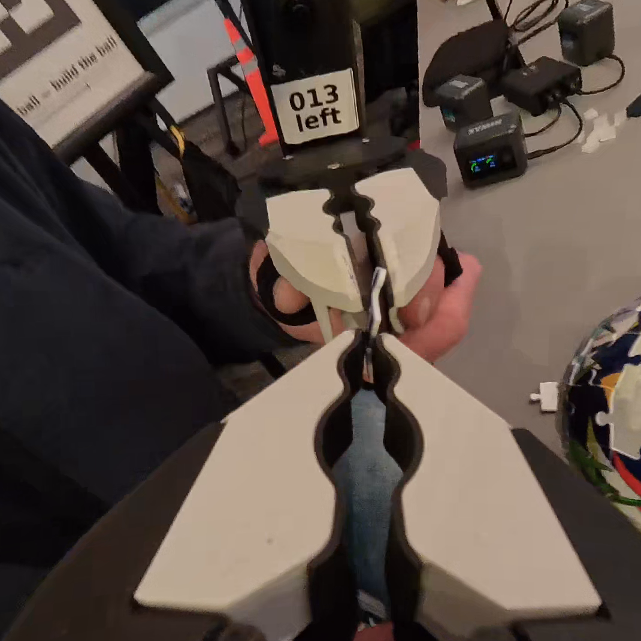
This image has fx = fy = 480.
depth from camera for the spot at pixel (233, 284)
about 15.1 in
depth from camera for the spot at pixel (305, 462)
about 3.3 in
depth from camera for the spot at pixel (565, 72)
about 25.4 in
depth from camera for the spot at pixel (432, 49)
about 42.9 in
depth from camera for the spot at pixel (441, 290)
about 8.7 in
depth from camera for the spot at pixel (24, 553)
about 7.9 in
